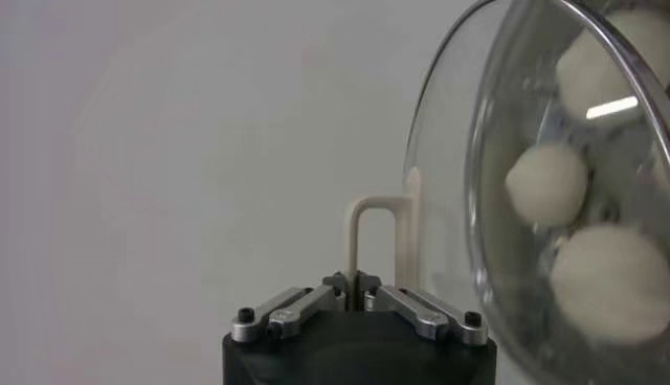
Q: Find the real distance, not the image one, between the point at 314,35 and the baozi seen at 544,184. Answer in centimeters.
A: roughly 40.3cm
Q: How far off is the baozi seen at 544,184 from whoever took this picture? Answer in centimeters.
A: roughly 29.5cm
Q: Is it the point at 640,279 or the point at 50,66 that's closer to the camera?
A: the point at 640,279
